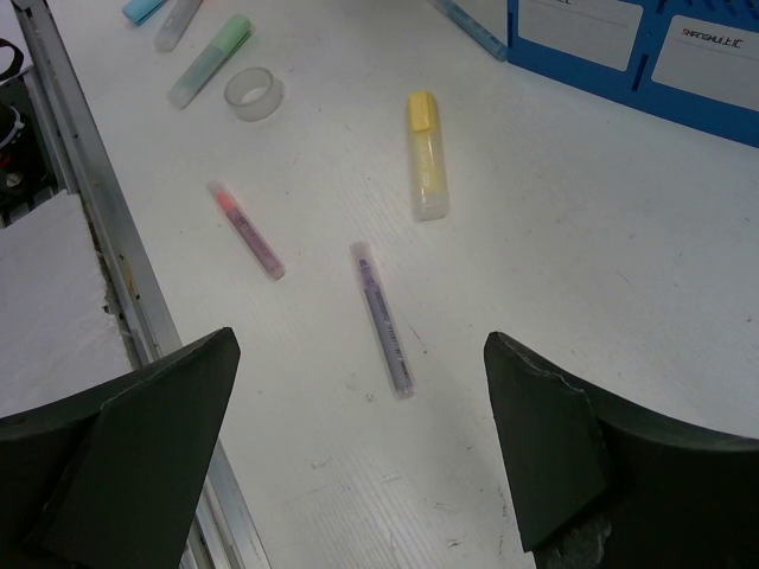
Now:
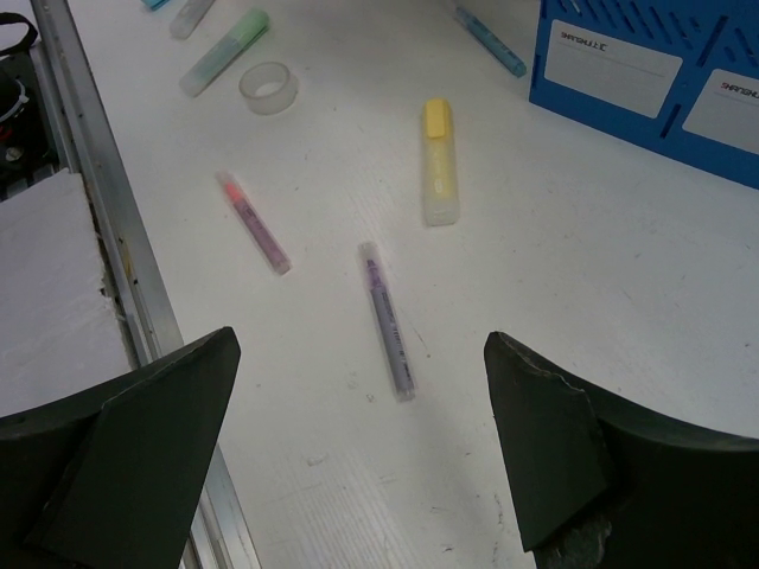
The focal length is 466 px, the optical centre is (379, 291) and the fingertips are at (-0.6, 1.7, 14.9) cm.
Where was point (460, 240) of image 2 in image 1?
[451, 233]
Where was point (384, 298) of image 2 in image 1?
[378, 297]
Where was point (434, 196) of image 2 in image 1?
[423, 190]
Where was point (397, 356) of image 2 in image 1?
[394, 354]
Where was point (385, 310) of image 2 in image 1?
[379, 309]
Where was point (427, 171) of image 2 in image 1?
[415, 165]
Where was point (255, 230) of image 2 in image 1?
[248, 237]
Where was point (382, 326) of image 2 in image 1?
[377, 325]
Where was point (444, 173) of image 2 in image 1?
[431, 166]
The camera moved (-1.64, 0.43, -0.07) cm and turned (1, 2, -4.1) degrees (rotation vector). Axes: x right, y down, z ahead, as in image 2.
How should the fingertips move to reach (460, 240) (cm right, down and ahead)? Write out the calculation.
Same point in image 1: (451, 233)
Lens distortion: small
Corrected for the turn = (451, 233) rotated by (-1, -2, 4.1) degrees = (438, 246)
Disparity in x = 438 - 460 = -22 px
Pixels from centre = 438 - 379 = 59 px
Depth = (focal length * move right - pixels from centre * move ahead) / disparity = (466 * (-1.64) - 59 * (-0.07)) / (-22) = (-764.24 - (-4.13)) / (-22) = -760.11 / (-22) = 34.6 cm
Right of the camera = (x - centre x) * depth / focal length = (460 - 379) * 34.6 / 466 = 6.0 cm
Down from the camera = (y - centre y) * depth / focal length = (240 - 291) * 34.6 / 466 = -3.8 cm
Offset = (right, down, depth) - fingertips = (6.0, -3.8, 34.6) - (-0.6, 1.7, 14.9) = (6.6, -5.5, 19.7) cm
Is that point where the fingertips would close? no
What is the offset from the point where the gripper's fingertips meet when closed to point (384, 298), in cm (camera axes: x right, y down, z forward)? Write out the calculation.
Same point in image 1: (378, 297)
Lens distortion: small
Corrected for the turn = (378, 297) rotated by (-1, -2, 4.1) degrees = (361, 304)
Disparity in x = 361 - 384 = -23 px
Pixels from centre = 361 - 379 = -18 px
Depth = (focal length * move right - pixels from centre * move ahead) / disparity = (466 * (-1.64) - (-18) * (-0.07)) / (-23) = (-764.24 - 1.26) / (-23) = -765.5 / (-23) = 33.3 cm
Right of the camera = (x - centre x) * depth / focal length = (384 - 379) * 33.3 / 466 = 0.4 cm
Down from the camera = (y - centre y) * depth / focal length = (298 - 291) * 33.3 / 466 = 0.5 cm
Offset = (right, down, depth) - fingertips = (0.4, 0.5, 33.3) - (-0.6, 1.7, 14.9) = (1.0, -1.2, 18.4) cm
Is that point where the fingertips would close? no
